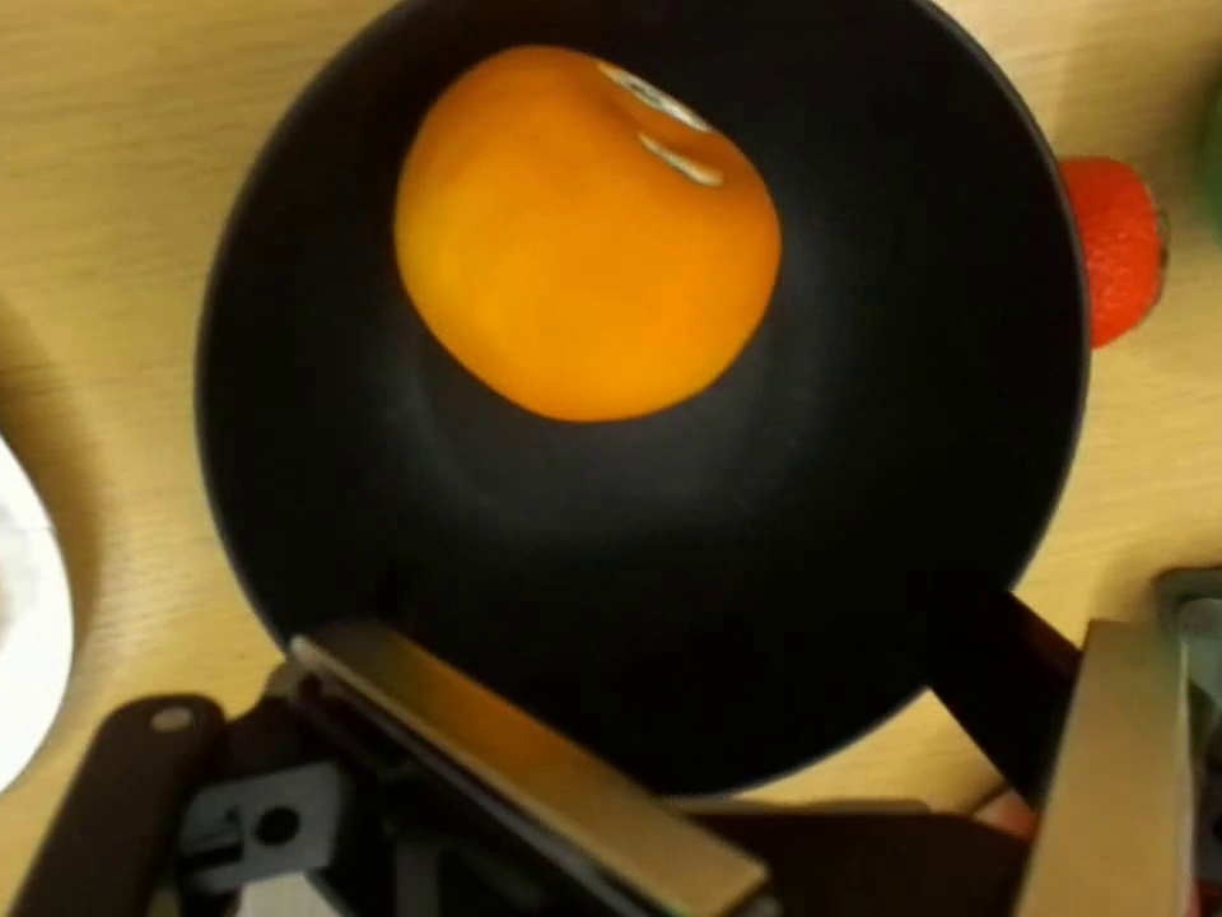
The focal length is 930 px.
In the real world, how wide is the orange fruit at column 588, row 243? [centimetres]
approx. 7.8 cm

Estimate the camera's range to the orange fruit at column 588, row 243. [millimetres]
approx. 174 mm

